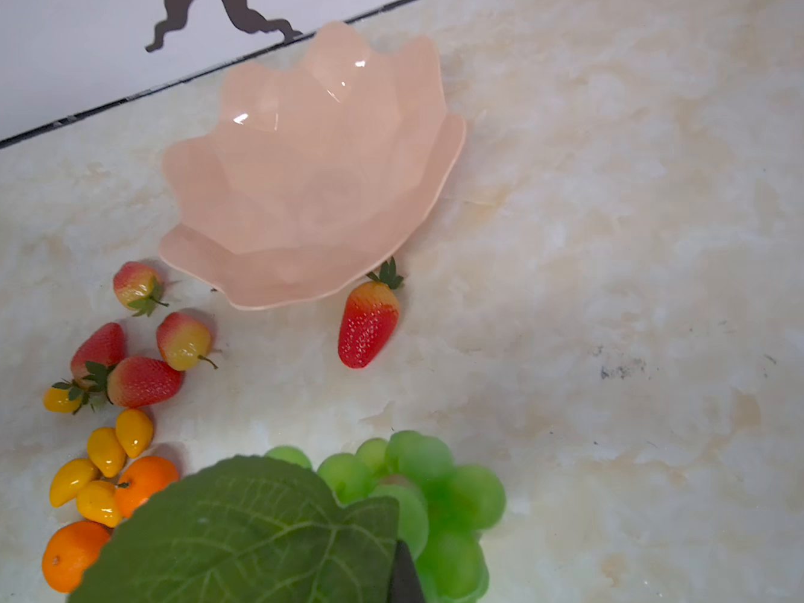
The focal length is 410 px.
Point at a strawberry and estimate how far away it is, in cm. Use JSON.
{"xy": [373, 304], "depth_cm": 29.1}
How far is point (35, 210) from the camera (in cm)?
51.4
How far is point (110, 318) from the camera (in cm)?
40.6
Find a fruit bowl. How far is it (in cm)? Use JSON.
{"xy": [309, 184], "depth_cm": 39.7}
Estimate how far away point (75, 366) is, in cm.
34.9
